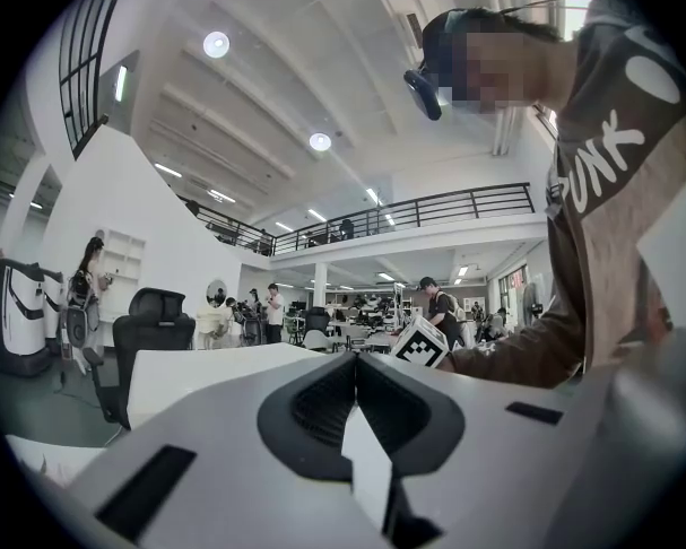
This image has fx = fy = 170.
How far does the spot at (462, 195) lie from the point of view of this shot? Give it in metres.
About 3.390 metres from the camera.
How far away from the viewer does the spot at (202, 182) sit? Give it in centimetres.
That's 529.9 centimetres.
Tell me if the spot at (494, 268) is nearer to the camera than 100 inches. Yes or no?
No
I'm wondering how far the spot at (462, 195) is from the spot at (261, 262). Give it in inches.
I'd say 250.0 inches.
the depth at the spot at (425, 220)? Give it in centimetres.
I'd estimate 386.4 centimetres.
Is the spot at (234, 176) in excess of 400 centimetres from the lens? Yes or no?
Yes
